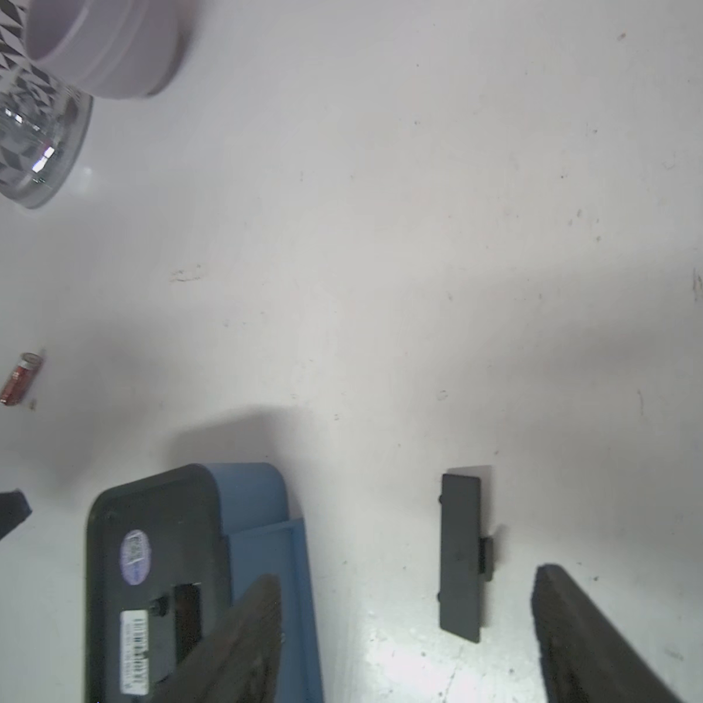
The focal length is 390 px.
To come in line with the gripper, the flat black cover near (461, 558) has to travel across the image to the left.
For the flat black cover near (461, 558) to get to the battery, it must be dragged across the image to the left.
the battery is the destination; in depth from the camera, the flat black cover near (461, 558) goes farther
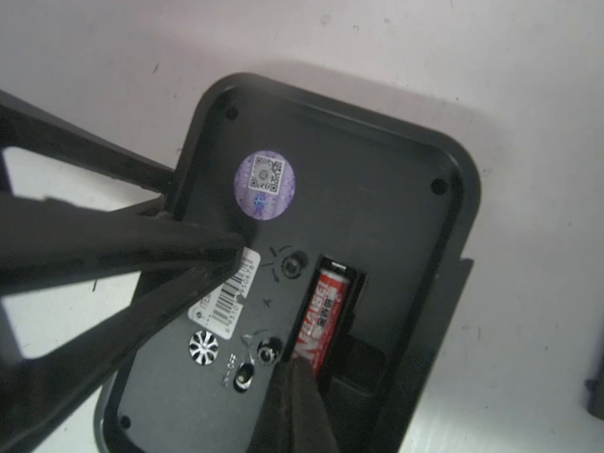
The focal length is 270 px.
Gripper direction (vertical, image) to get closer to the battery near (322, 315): up.
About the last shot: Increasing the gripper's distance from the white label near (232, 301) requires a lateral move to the right.
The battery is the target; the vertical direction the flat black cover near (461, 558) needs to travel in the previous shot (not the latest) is up.
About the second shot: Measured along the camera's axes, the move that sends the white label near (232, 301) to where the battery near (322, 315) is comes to 3 centimetres right, 0 centimetres down and 1 centimetre back.
